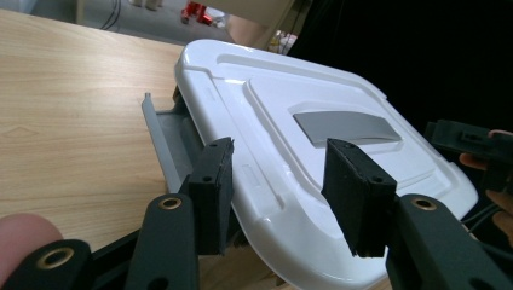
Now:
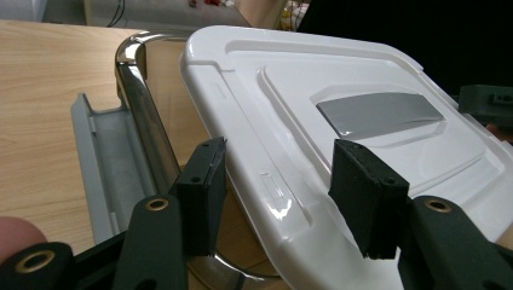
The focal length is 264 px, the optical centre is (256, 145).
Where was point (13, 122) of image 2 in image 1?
[36, 114]
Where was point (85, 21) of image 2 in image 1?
[74, 22]
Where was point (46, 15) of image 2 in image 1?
[33, 10]
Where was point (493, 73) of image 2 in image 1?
[456, 117]
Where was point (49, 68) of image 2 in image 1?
[69, 65]
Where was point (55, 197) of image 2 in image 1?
[76, 190]
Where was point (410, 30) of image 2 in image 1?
[388, 71]
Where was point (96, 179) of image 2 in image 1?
[171, 169]
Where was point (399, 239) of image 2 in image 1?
on the gripper
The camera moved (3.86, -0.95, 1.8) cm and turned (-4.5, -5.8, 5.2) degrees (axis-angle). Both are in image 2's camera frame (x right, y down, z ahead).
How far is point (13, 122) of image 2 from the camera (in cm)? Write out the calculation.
In image 1: (36, 114)
Lens distortion: small
With the camera's turn undone = (36, 114) rotated by (4.5, 5.8, -5.2) degrees = (74, 114)
Parallax in x = 74 - 13 = 61 px
Pixels from centre = 74 - 256 = -182 px
Depth = (focal length * move right - pixels from centre * move ahead) / parallax = (264 * 3.86 - (-182) * 1.8) / 61 = (1019.04 - (-327.6)) / 61 = 1346.64 / 61 = 22.1 cm
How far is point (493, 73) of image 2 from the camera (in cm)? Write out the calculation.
In image 1: (456, 117)
Lens distortion: small
With the camera's turn undone = (456, 117) rotated by (4.5, 5.8, -5.2) degrees = (500, 71)
Parallax in x = 500 - 493 = 7 px, too small to triangulate
Depth ≈ 76.8 cm
